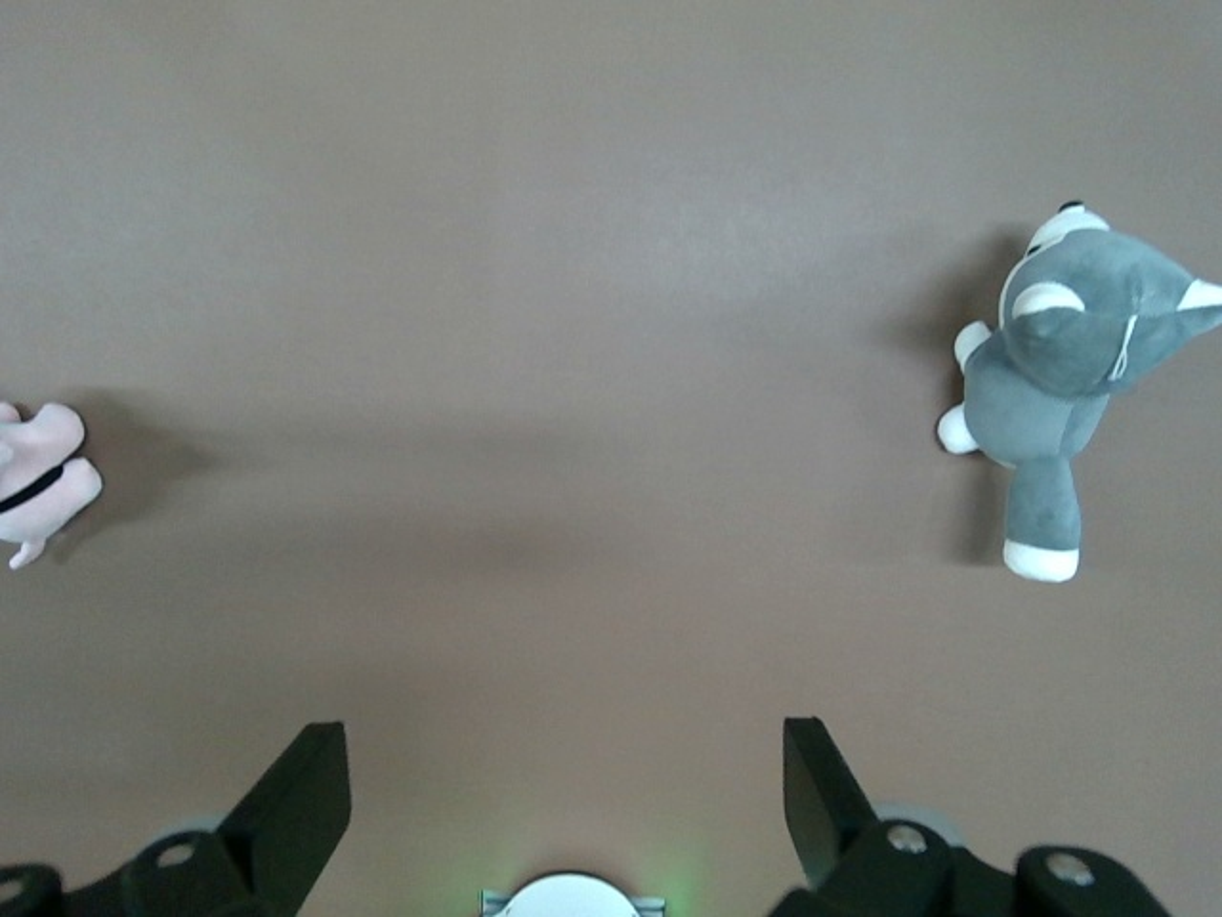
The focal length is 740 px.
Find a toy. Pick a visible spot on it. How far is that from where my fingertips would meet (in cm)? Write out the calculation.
Where the fingertips would meet: pixel (566, 730), depth ≈ 16.4 cm
Toy: pixel (48, 486), depth ≈ 60.4 cm
Ahead = object depth - fingertip depth = 60.4 - 16.4 = 44.0 cm
Right of the fingertips ≈ -45.7 cm
Down from the fingertips ≈ -3.9 cm
Straight-line distance = √(ahead² + right² + down²) = √(44.0² + (-45.7)² + (-3.9)²) = 63.6 cm
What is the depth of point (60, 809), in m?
0.711
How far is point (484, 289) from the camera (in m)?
0.621
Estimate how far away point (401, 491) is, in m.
0.653
